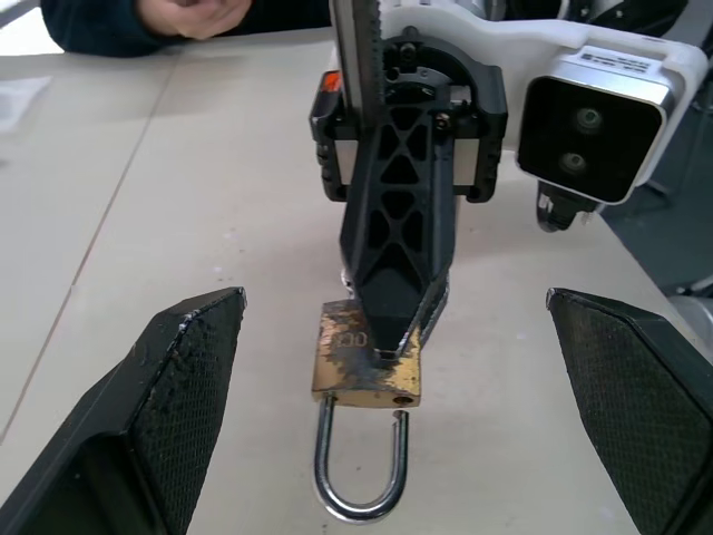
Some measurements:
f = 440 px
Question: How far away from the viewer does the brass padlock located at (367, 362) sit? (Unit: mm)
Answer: 100

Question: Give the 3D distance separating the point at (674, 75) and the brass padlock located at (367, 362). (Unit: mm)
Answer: 119

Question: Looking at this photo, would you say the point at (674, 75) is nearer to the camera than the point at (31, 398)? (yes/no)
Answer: Yes

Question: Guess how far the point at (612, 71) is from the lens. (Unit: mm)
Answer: 127

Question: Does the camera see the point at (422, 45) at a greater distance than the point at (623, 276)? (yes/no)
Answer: No

